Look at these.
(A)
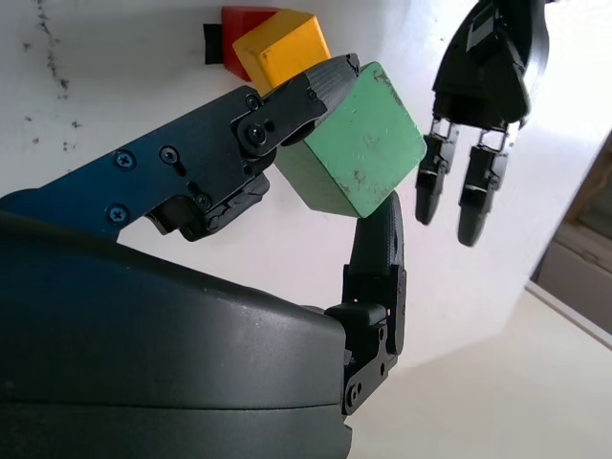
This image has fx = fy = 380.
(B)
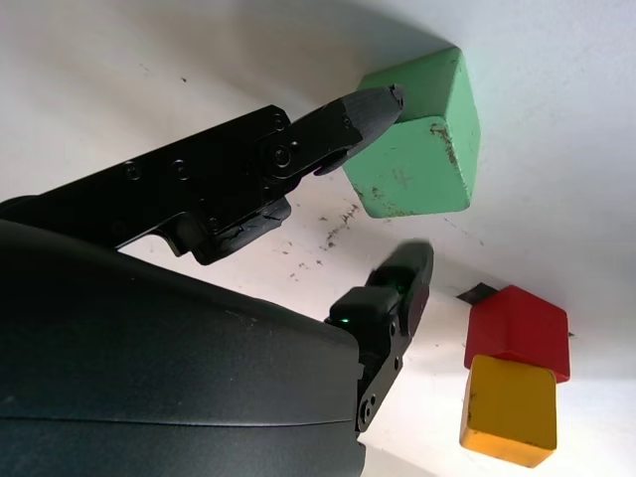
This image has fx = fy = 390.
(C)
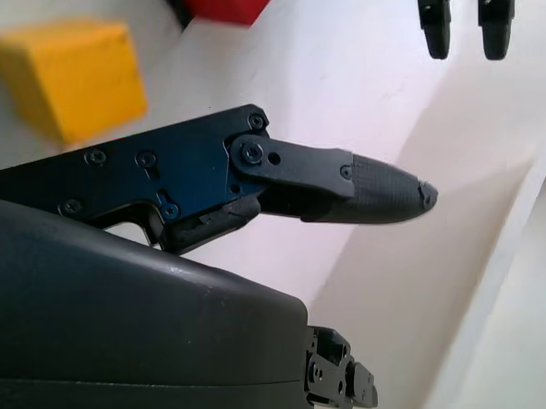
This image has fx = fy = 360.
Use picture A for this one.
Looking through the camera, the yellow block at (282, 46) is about 22.4cm away.
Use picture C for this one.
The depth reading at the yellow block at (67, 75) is 16.3cm.
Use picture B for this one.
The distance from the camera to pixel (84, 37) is 22.2cm.
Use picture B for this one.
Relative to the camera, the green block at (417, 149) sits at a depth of 14.1cm.
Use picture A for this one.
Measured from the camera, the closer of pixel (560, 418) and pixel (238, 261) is pixel (238, 261).
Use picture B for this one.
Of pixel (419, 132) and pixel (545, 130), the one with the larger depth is pixel (545, 130).
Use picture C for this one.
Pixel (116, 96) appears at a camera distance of 18.6cm.
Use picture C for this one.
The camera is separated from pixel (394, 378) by 74.3cm.
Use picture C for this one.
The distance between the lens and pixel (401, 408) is 71.7cm.
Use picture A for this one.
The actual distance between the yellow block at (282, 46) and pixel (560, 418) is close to 102.1cm.
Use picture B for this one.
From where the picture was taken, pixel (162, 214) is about 7.8cm away.
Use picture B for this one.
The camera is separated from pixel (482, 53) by 15.7cm.
